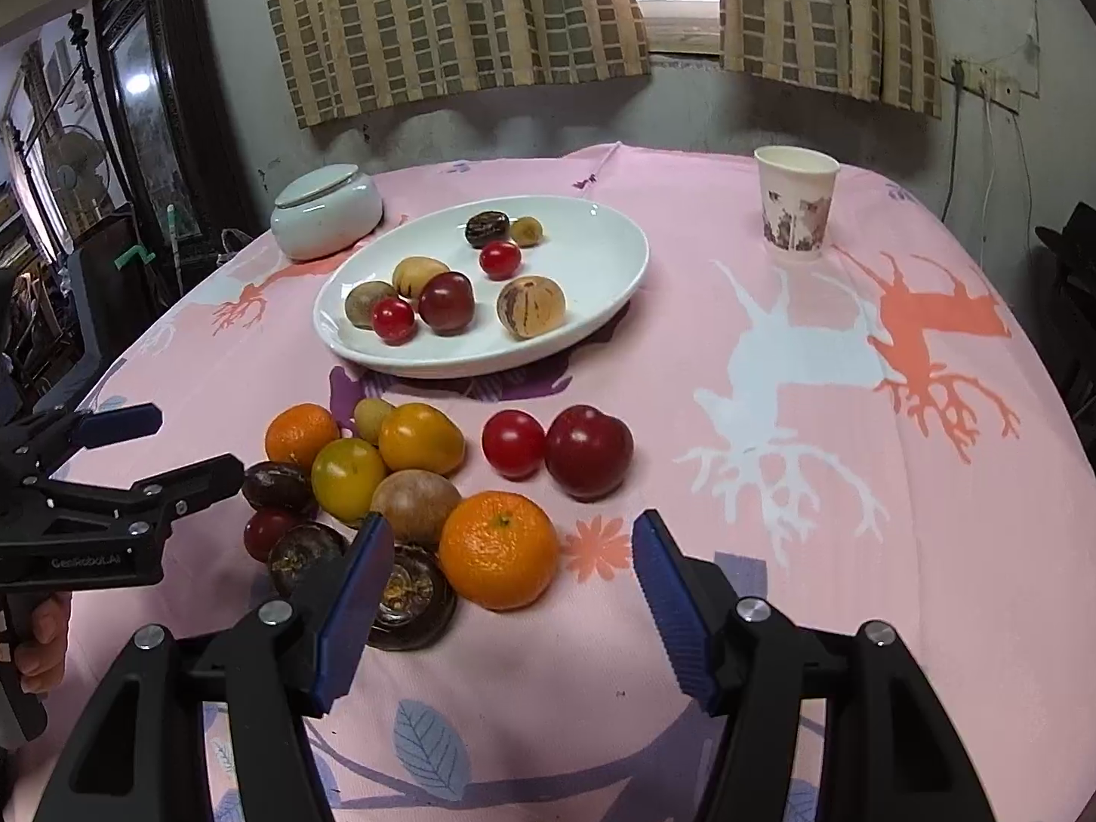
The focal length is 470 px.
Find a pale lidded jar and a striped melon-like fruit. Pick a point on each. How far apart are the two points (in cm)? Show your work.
Pale lidded jar: at (327, 210), depth ≈ 45.2 cm
Striped melon-like fruit: at (531, 306), depth ≈ 26.9 cm
Gap in the image plane ≈ 26.7 cm
Depth gap = 45.2 - 26.9 = 18.3 cm
Straight-line distance = sqrt(gap in the image plane^2 + depth gap^2) = sqrt(26.7^2 + 18.3^2) = 32.4 cm
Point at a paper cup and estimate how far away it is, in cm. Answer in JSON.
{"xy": [794, 213], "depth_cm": 29.2}
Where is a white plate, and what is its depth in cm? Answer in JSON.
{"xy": [598, 234], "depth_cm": 36.6}
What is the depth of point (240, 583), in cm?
20.2
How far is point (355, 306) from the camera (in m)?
0.326
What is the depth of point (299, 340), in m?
0.357
